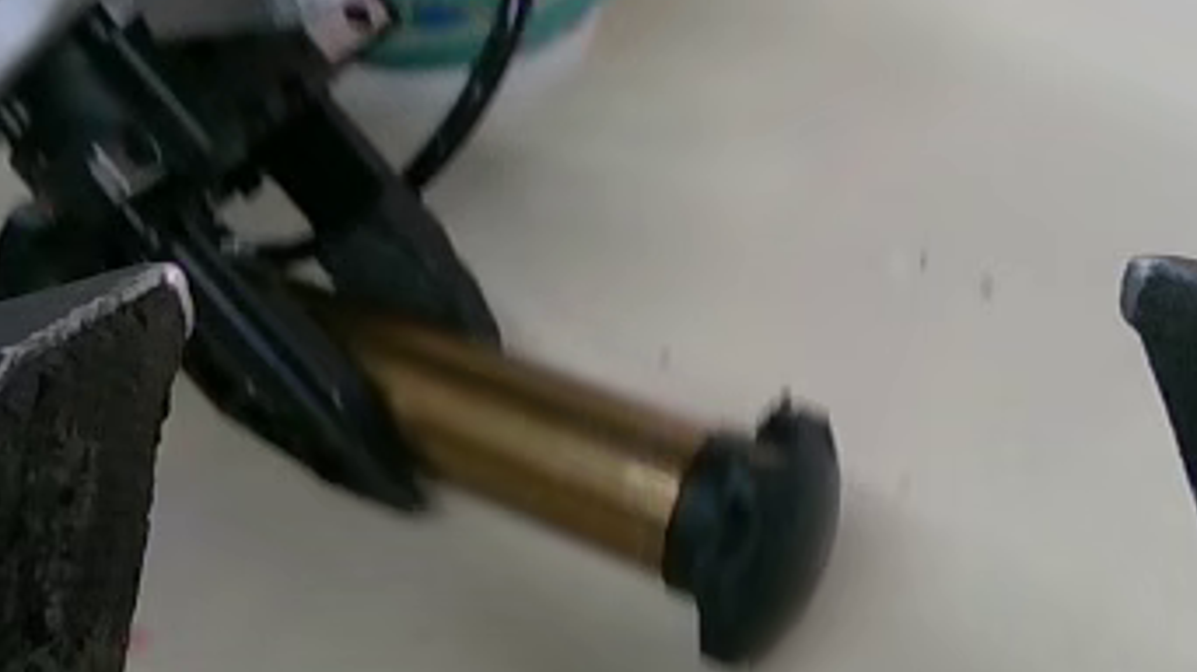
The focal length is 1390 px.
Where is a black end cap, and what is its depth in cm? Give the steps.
Pixel: (754, 512)
Edges: (709, 659), (794, 404)
Size in the image = √((794 - 709)² + (659 - 404)²) = 269 px
True size ≈ 5.0 cm
Distance from the camera = focal length × true size / size in the image = 1390 × 5.0 / 269 = 25.8 cm
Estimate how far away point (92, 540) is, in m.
0.08
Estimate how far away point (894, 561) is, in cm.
26.3
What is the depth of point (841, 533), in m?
0.27
